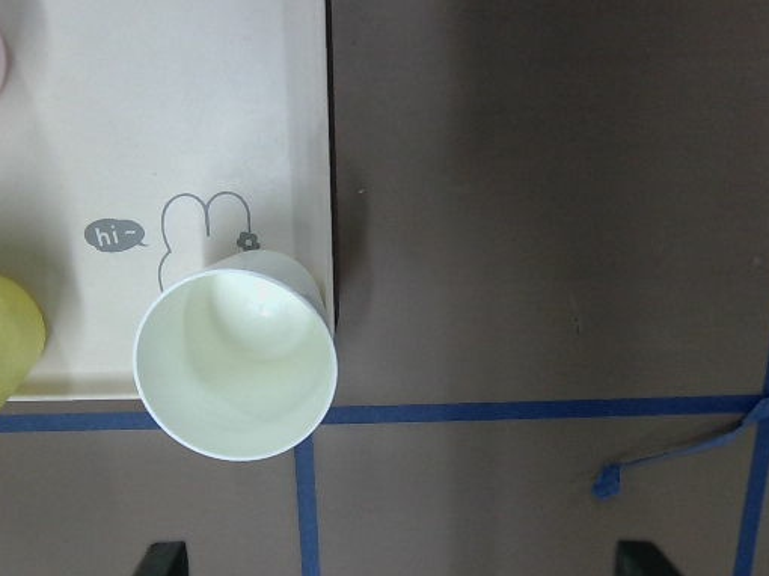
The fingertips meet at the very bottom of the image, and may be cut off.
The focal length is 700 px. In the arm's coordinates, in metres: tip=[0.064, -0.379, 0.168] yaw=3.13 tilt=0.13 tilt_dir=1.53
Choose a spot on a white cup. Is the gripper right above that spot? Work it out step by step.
White cup: at (237, 364)
Where the gripper would land: (382, 325)
Offset right in the image: about -0.071 m
Offset up in the image: about -0.015 m
Image right, in the arm's axes = (cos(yaw), sin(yaw)) = (cos(3.13), sin(3.13)) = (-1.000, 0.012)
Image up, in the arm's axes = (-sin(yaw), cos(yaw)) = (-0.012, -1.000)
Move = offset right * image right + offset up * image up = -0.071 * (-1.000, 0.012) + (-0.015) * (-0.012, -1.000) = (0.071, 0.014) m
Target = tip + move = (0.064, -0.379) + (0.071, 0.014) = (0.135, -0.365) m
Length of the move = sqrt(0.071^2 + 0.014^2) = 0.072 m
Lined up (within 0.02 m)? 0.072 >= 0.02, so no
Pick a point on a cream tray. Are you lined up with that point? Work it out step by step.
Cream tray: at (171, 91)
Where the gripper would land: (382, 325)
Offset right in the image: about -0.093 m
Offset up in the image: about 0.113 m
Image right, in the arm's axes = (cos(yaw), sin(yaw)) = (cos(3.13), sin(3.13)) = (-1.000, 0.012)
Image up, in the arm's axes = (-sin(yaw), cos(yaw)) = (-0.012, -1.000)
Move = offset right * image right + offset up * image up = -0.093 * (-1.000, 0.012) + 0.113 * (-0.012, -1.000) = (0.092, -0.114) m
Target = tip + move = (0.064, -0.379) + (0.092, -0.114) = (0.156, -0.493) m
Length of the move = sqrt(0.092^2 + (-0.114)^2) = 0.146 m
Lined up (within 0.02 m)? 0.146 >= 0.02, so no
